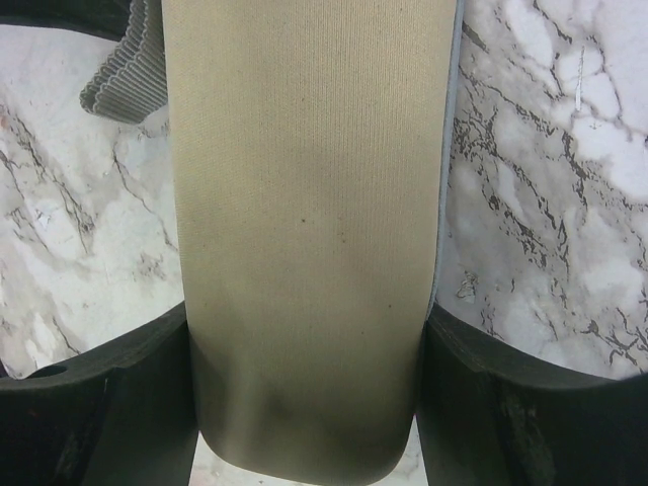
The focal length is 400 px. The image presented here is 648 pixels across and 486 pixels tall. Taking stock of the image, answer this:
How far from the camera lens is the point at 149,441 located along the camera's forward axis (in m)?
0.085

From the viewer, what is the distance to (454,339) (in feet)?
0.302

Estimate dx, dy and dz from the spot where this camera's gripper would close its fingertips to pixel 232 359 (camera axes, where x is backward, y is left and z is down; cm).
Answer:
(4.9, 1.8, 0.9)

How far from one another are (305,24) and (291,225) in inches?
1.55

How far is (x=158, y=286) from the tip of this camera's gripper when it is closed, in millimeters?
85

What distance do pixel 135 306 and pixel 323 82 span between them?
0.166 m

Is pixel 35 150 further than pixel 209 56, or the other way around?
pixel 35 150

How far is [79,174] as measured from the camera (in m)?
0.189

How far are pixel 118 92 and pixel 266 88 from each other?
4.4cm

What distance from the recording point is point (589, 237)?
12.8 centimetres

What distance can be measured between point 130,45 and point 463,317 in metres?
0.134

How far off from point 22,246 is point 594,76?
0.881 ft

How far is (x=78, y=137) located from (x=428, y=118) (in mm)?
172

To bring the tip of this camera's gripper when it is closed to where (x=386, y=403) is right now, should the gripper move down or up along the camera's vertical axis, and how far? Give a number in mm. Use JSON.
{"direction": "down", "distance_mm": 21}

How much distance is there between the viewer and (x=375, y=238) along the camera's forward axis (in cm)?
8.7

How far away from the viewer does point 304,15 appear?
7.4 cm

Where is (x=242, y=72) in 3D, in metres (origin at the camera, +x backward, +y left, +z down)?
(-0.079, 0.017, -0.035)

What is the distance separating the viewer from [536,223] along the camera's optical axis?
0.132 meters

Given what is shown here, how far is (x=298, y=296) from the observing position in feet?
0.300

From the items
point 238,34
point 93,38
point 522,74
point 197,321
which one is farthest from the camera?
point 93,38

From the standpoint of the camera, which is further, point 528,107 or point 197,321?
point 528,107

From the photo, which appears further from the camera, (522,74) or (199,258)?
(522,74)

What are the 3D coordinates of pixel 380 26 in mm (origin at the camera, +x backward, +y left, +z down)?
(-74, -10, -41)

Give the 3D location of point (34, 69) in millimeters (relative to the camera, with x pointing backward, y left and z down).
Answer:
(-182, 136, -82)

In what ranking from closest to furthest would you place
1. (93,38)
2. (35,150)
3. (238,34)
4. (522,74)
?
(238,34) → (522,74) → (93,38) → (35,150)

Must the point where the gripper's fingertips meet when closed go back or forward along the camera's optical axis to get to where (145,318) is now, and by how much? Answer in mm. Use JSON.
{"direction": "forward", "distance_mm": 49}

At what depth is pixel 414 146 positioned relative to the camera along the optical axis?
8.3cm
